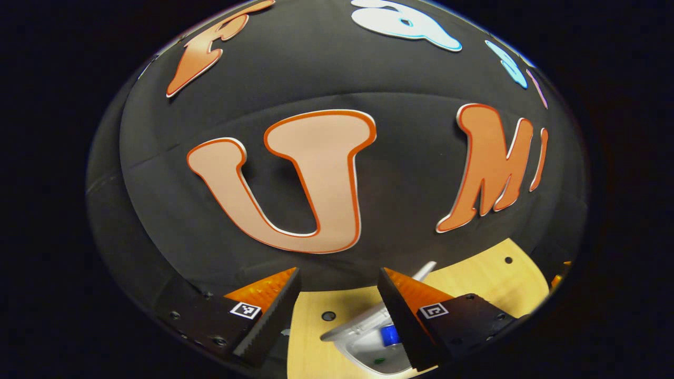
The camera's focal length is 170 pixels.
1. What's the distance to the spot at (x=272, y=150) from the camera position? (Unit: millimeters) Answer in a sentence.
The range from the camera to the spot at (x=272, y=150) is 218 mm.
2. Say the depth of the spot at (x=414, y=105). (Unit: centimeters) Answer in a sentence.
The spot at (x=414, y=105) sits 19.7 cm from the camera.
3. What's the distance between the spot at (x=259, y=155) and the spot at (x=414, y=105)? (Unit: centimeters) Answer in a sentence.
Between the spot at (x=259, y=155) and the spot at (x=414, y=105), the distance is 25.1 cm.
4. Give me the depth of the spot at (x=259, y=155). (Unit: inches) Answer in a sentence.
The spot at (x=259, y=155) has a depth from the camera of 9.4 in.
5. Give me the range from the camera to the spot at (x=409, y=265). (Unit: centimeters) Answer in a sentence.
The depth of the spot at (x=409, y=265) is 44.9 cm.
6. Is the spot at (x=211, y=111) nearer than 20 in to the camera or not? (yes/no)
Yes.
